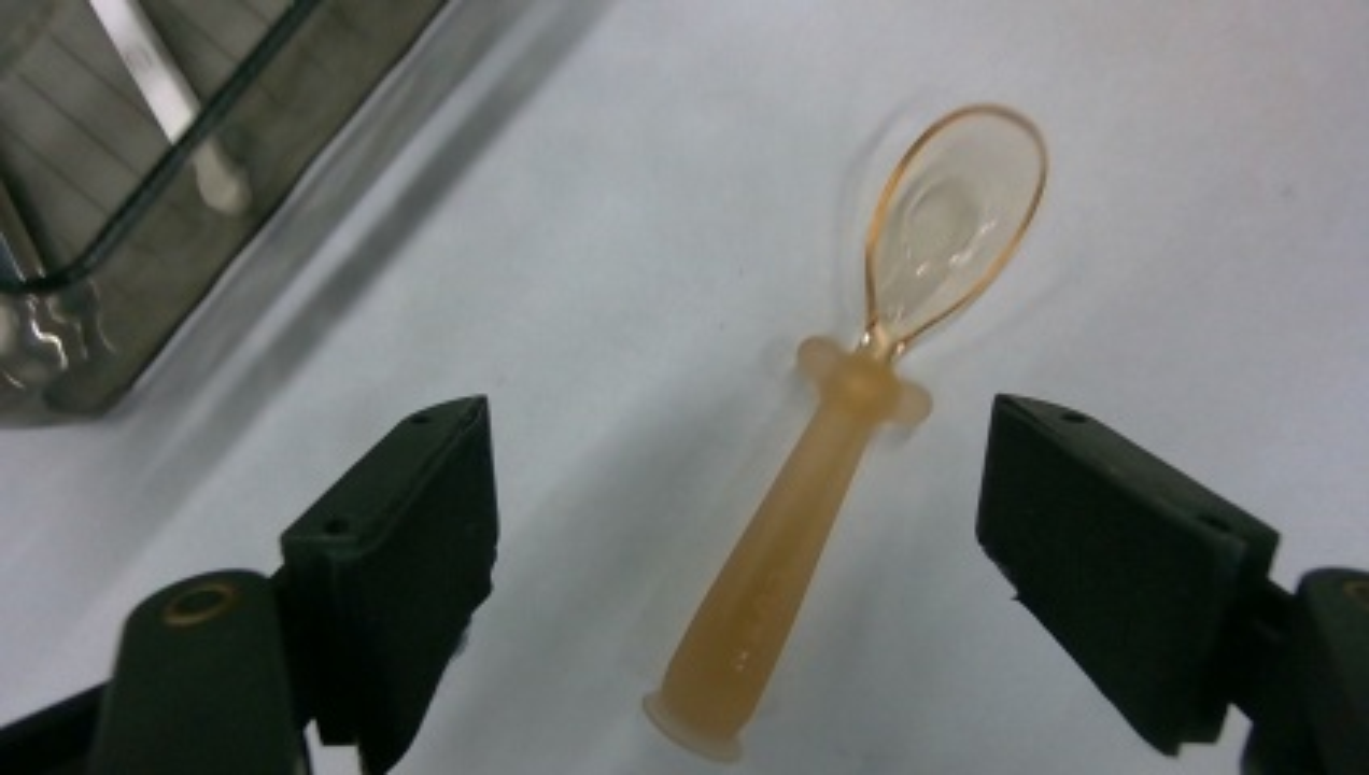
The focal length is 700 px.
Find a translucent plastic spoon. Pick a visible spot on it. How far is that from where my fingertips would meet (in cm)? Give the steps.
Where the fingertips would meet: at (744, 434), depth ≈ 11.4 cm
Translucent plastic spoon: at (967, 182), depth ≈ 14.3 cm
Ahead = object depth - fingertip depth = 14.3 - 11.4 = 2.9 cm
Right of the fingertips ≈ 4.8 cm
Down from the fingertips ≈ -5.0 cm
Distance = √(ahead² + right² + down²) = √(2.9² + 4.8² + (-5.0)²) = 7.5 cm
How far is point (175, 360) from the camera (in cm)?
14.5
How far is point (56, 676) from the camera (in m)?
0.144
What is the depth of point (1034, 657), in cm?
14.2
